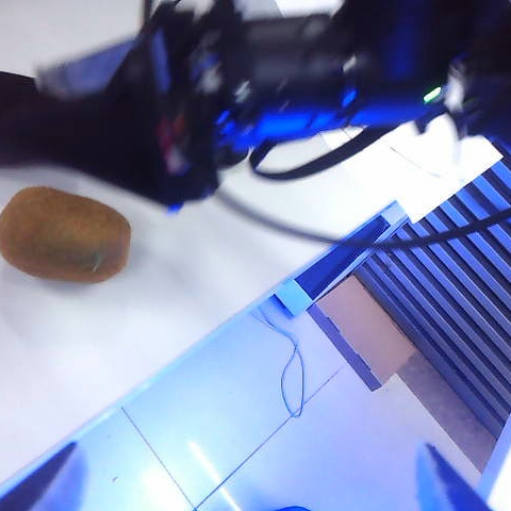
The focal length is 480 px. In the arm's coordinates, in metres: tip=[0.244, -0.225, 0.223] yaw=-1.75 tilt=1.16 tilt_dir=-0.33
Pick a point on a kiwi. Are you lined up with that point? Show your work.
Kiwi: pixel (63, 234)
Where the gripper would land if lowered straight down: below the image
Offset right in the image ≈ -0.074 m
Offset up in the image ≈ 0.134 m
Image right, in the arm's axes = (cos(yaw), sin(yaw)) = (cos(-1.75), sin(-1.75)) = (-0.178, -0.984)
Image up, in the arm's axes = (-sin(yaw), cos(yaw)) = (0.984, -0.178)
Move = offset right × image right + offset up × image up = -0.074 × (-0.178, -0.984) + 0.134 × (0.984, -0.178) = (0.145, 0.049) m
Target = tip + move = (0.244, -0.225) + (0.145, 0.049) = (0.389, -0.176) m
Length of the move = √(0.145² + 0.049²) = 0.153 m
Lined up (within 0.02 m)? 0.153 ≥ 0.02, so no
